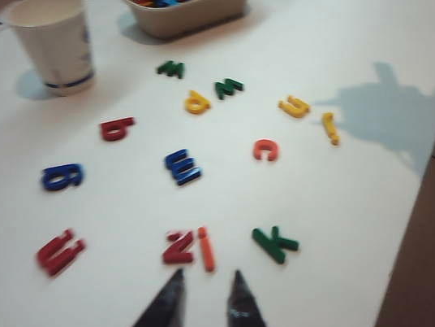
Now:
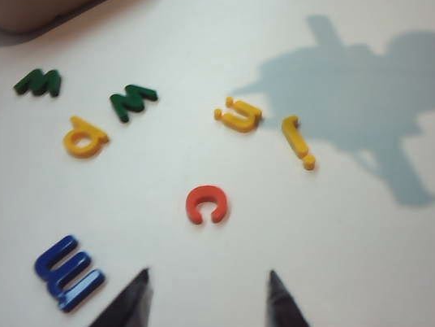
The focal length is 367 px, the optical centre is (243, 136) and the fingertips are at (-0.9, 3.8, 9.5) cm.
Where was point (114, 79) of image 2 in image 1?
[218, 73]
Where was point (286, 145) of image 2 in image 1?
[322, 128]
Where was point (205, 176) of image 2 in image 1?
[266, 136]
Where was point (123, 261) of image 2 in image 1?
[211, 169]
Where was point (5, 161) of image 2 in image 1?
[148, 107]
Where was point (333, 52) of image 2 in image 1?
[368, 81]
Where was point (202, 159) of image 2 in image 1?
[266, 127]
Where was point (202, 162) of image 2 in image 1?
[266, 128]
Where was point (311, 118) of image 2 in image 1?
[344, 117]
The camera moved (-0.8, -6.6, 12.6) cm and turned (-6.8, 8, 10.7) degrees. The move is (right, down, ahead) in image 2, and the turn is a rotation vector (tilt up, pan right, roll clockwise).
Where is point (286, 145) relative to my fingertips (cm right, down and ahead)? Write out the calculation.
In image 1: (322, 128)
Lens distortion: small
With the camera's turn undone = (322, 128) rotated by (6.8, -8, -10.7) degrees = (264, 75)
Shift in y = 75 − 145 = -70 px
Pixels from centre = 75 − 136 = -61 px
Depth = (focal length × move down − pixels from centre × move ahead) / shift = (367 × (-6.6) − (-61) × 12.6) / (-70) = (-2422.2 − (-768.6)) / (-70) = -1653.6 / (-70) = 23.6 cm
Right of the camera = (x − centre x) × depth / focal length = (286 − 243) × 23.6 / 367 = 2.8 cm
Down from the camera = (y − centre y) × depth / focal length = (145 − 136) × 23.6 / 367 = 0.6 cm
Offset = (right, down, depth) − fingertips = (2.8, 0.6, 23.6) − (-0.9, 3.8, 9.5) = (3.7, -3.2, 14.1) cm
If I closed now, would that point be between the fingertips? no
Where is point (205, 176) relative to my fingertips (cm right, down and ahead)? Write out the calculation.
In image 1: (266, 136)
Lens distortion: small
With the camera's turn undone = (266, 136) rotated by (6.8, -8, -10.7) degrees = (210, 93)
Shift in y = 93 − 176 = -83 px
Pixels from centre = 93 − 136 = -43 px
Depth = (focal length × move down − pixels from centre × move ahead) / shift = (367 × (-6.6) − (-43) × 12.6) / (-83) = (-2422.2 − (-541.8)) / (-83) = -1880.4 / (-83) = 22.7 cm
Right of the camera = (x − centre x) × depth / focal length = (205 − 243) × 22.7 / 367 = -2.4 cm
Down from the camera = (y − centre y) × depth / focal length = (176 − 136) × 22.7 / 367 = 2.5 cm
Offset = (right, down, depth) − fingertips = (-2.4, 2.5, 22.7) − (-0.9, 3.8, 9.5) = (-1.5, -1.3, 13.2) cm
If I closed now, would that point be between the fingertips? no
